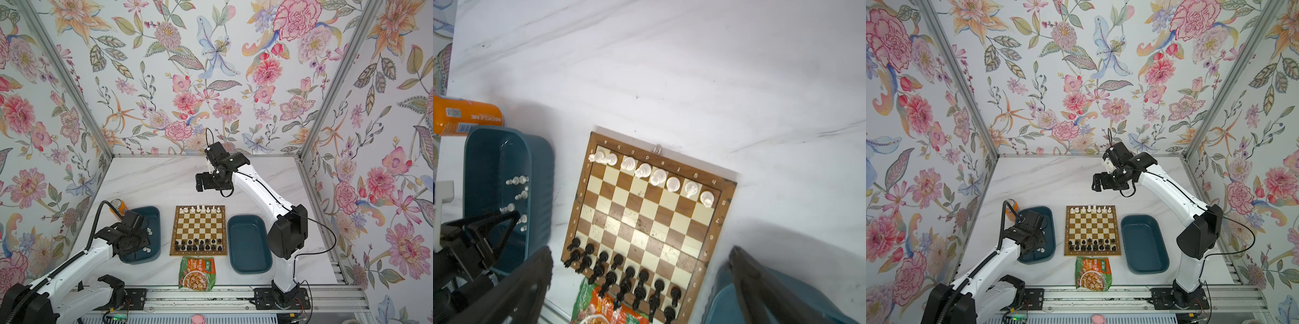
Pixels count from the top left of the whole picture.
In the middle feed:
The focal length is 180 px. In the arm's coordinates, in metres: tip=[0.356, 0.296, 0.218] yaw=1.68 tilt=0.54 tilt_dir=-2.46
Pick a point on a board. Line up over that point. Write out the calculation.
Board: pixel (639, 224)
Going straight down, the gripper lands at: (676, 187)
Offset right in the image ≈ -0.060 m
Offset up in the image ≈ -0.061 m
Image right, in the arm's axes = (cos(yaw), sin(yaw)) = (cos(1.68), sin(1.68)) = (-0.109, 0.994)
Image up, in the arm's axes = (-sin(yaw), cos(yaw)) = (-0.994, -0.109)
Move = offset right × image right + offset up × image up = -0.060 × (-0.109, 0.994) + (-0.061) × (-0.994, -0.109) = (0.067, -0.053) m
New position = tip + move = (0.356, 0.296) + (0.067, -0.053) = (0.423, 0.243) m
Length of the move = √(0.067² + (-0.053)²) = 0.085 m
Lined up already (within 0.02 m)? 0.085 ≥ 0.02, so no
